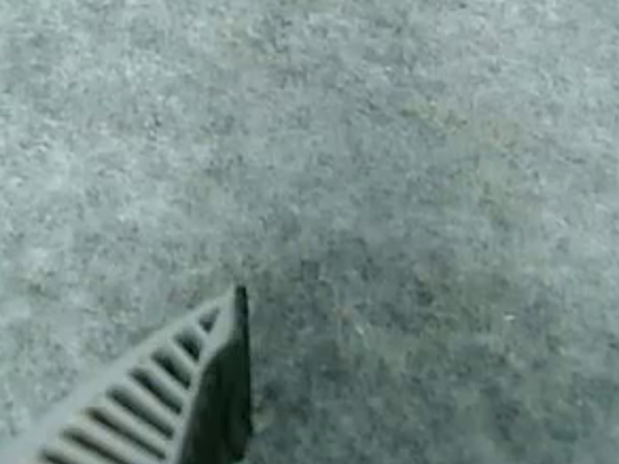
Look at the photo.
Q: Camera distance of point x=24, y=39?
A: 180 millimetres
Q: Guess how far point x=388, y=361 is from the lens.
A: 177 millimetres
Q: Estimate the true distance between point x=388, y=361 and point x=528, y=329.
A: 30 millimetres
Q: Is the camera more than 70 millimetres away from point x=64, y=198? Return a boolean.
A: true
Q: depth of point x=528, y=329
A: 186 millimetres
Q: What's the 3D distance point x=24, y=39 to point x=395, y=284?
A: 84 millimetres
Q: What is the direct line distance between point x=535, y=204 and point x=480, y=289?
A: 23 millimetres
